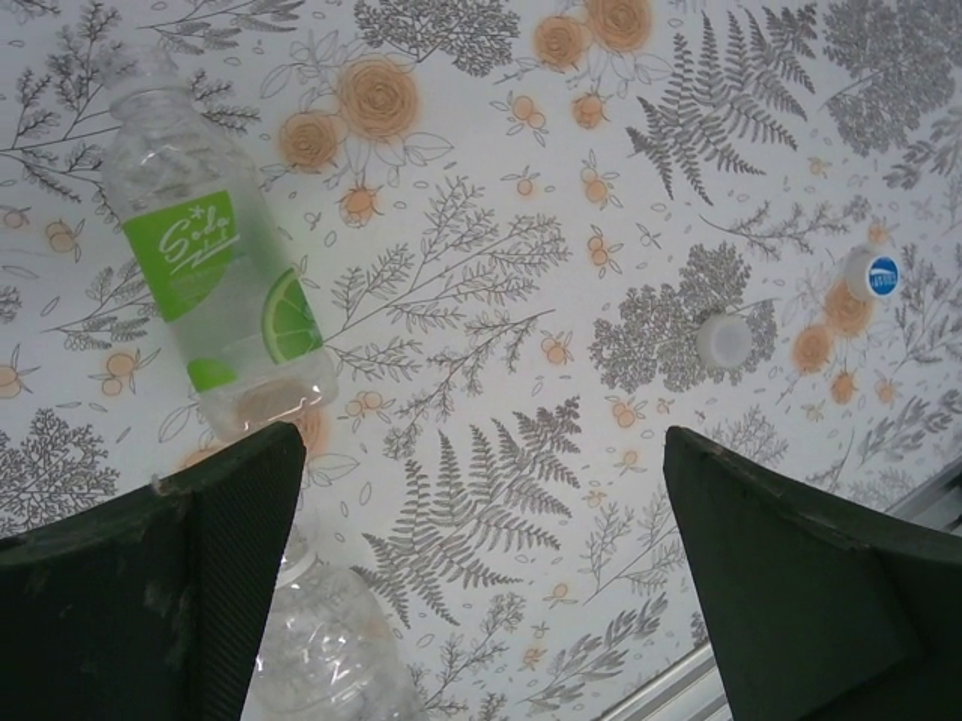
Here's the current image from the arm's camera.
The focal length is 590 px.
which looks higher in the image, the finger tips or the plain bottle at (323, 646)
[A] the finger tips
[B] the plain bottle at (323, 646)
A
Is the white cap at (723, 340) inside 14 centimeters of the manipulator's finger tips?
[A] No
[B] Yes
A
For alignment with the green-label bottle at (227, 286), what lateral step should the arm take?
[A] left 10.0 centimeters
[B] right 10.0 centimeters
A
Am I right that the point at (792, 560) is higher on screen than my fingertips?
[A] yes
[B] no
B
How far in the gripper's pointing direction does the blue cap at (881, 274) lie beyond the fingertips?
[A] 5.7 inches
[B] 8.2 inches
B
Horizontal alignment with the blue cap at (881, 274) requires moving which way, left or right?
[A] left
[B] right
B
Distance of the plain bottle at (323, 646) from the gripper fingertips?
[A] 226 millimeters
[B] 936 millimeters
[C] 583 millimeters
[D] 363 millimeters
A
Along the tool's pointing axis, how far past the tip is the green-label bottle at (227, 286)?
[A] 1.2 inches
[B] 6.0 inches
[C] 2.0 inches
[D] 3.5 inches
D
